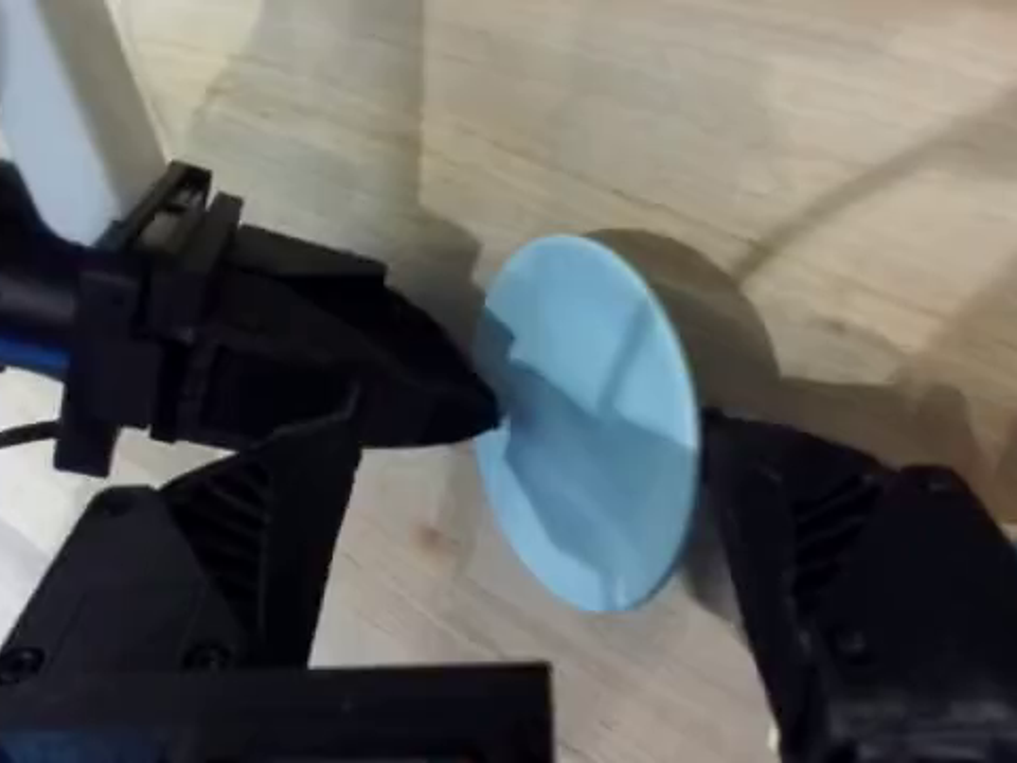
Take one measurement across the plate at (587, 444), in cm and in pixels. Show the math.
Physical size ≈ 11.3 cm
Opposite edges: (584, 237), (592, 608)
Apparent size = √((592 - 584)² + (608 - 237)²) = 371 px
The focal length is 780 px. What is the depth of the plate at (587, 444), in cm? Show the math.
Distance from the camera = focal length × physical size / apparent size = 780 × 11.3 / 371 = 23.8 cm
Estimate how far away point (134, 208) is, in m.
0.207
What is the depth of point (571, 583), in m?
0.246
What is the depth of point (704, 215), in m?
0.238
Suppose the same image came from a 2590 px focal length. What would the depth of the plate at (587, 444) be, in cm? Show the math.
Distance from the camera = focal length × physical size / apparent size = 2590 × 11.3 / 371 = 78.9 cm
